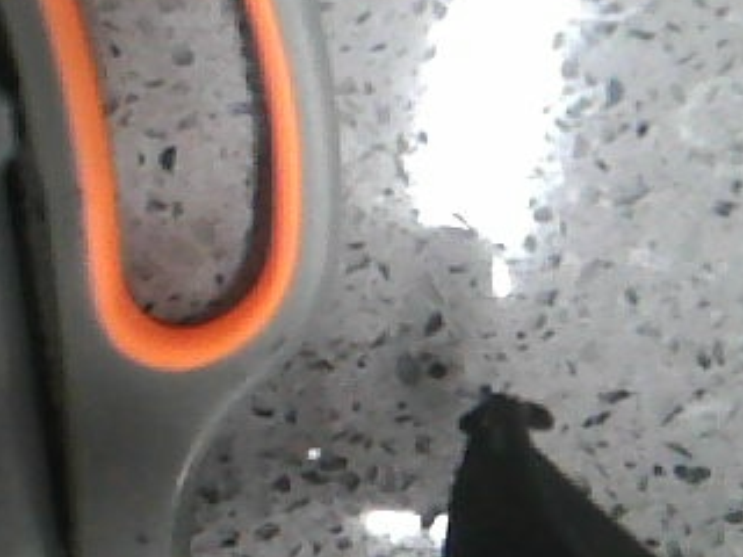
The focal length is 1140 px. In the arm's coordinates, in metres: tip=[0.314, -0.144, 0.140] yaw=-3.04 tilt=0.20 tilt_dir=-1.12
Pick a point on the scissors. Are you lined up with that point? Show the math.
Scissors: pixel (15, 346)
Spot straight below the gripper: (212, 456)
Gap right in the image ≈ -0.022 m
Gap up in the image ≈ 0.011 m
Image right, in the arm's axes = (cos(yaw), sin(yaw)) = (cos(-3.04), sin(-3.04)) = (-0.995, -0.101)
Image up, in the arm's axes = (-sin(yaw), cos(yaw)) = (0.101, -0.995)
Move = gap right × image right + gap up × image up = -0.022 × (-0.995, -0.101) + 0.011 × (0.101, -0.995) = (0.023, -0.009) m
Goal = tip + move = (0.314, -0.144) + (0.023, -0.009) = (0.337, -0.153) m
Distance to move = √(0.023² + (-0.009)²) = 0.025 m
Lined up (within 0.02 m)? 0.025 ≥ 0.02, so no
